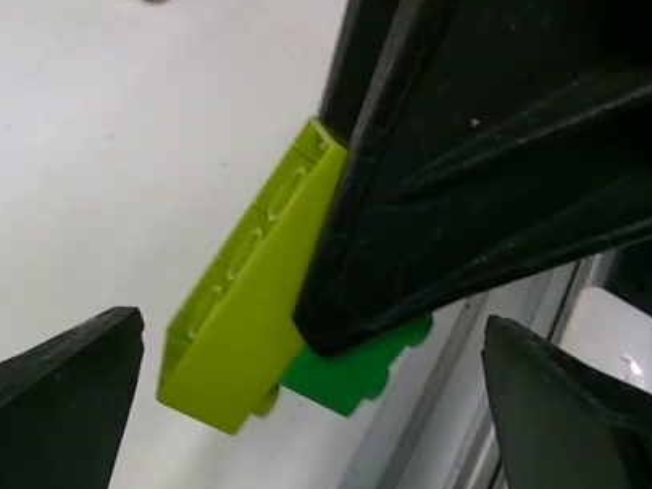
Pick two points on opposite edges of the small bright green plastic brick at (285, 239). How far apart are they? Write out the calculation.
Real size ≈ 6.1 cm
Edge pixels: (195, 417), (336, 142)
Size in the image = √((336 - 195)² + (417 - 142)²) = 309 px
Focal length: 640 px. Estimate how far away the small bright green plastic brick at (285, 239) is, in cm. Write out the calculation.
Depth = focal length × real size / size in the image = 640 × 6.1 / 309 = 12.6 cm
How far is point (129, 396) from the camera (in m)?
0.146
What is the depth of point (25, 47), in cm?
35.6
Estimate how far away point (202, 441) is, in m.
0.280
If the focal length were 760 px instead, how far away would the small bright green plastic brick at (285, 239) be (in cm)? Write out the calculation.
Depth = focal length × real size / size in the image = 760 × 6.1 / 309 = 15.0 cm
